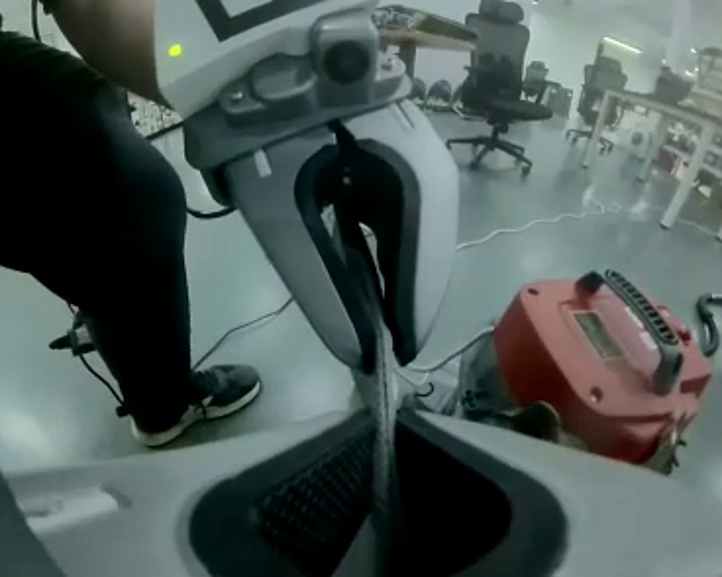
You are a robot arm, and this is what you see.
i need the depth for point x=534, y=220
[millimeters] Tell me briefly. 1217 mm.
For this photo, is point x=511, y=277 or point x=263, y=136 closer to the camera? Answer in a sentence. It's point x=263, y=136.
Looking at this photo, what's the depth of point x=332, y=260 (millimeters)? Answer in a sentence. I'd say 112 mm.
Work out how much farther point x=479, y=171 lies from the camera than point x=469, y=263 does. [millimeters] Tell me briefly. By about 689 mm.
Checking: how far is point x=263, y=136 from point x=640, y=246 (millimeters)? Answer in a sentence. It's about 1733 mm.
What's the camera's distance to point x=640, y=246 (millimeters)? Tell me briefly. About 1091 mm.
